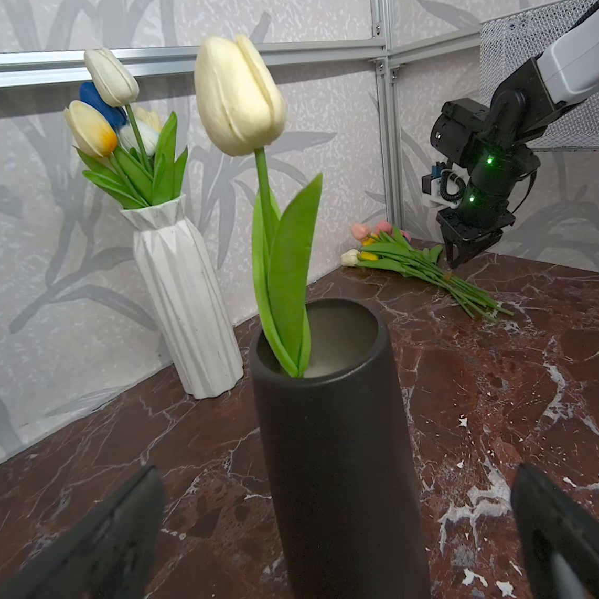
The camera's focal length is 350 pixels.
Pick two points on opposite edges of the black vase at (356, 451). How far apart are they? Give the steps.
Real span ≈ 7.4 cm
Edges: (266, 467), (410, 442)
Span in pixels = √((410 − 266)² + (467 − 442)²) = 146 px
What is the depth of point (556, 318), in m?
0.51
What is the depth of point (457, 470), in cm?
33.5
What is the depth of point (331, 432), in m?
0.15
